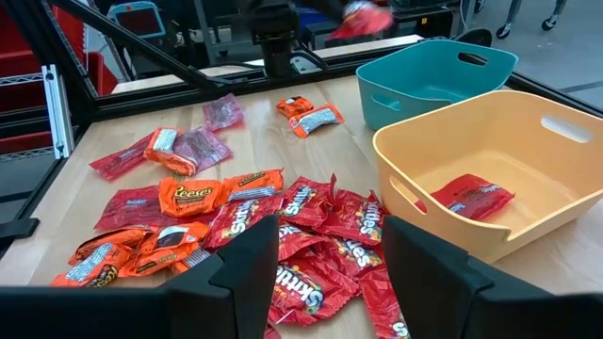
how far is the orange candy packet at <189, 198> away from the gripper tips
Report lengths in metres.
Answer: Approximately 0.271 metres.
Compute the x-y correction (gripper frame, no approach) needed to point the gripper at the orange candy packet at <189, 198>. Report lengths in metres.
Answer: Go 0.138 metres to the left and 0.093 metres down.
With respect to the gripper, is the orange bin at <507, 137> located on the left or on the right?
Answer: Right, I think.
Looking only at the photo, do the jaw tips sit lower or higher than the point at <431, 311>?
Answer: The jaw tips are higher in the photo.
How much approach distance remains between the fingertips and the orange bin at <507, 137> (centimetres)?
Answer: Roughly 25.3 centimetres ahead of the tips.
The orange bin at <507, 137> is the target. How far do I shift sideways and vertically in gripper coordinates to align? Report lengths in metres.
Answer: To center the orange bin at <507, 137> on the tool axis, the gripper moves 0.229 metres to the right and 0.032 metres down.
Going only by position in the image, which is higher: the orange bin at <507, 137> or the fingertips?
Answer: The orange bin at <507, 137> is higher in the image.
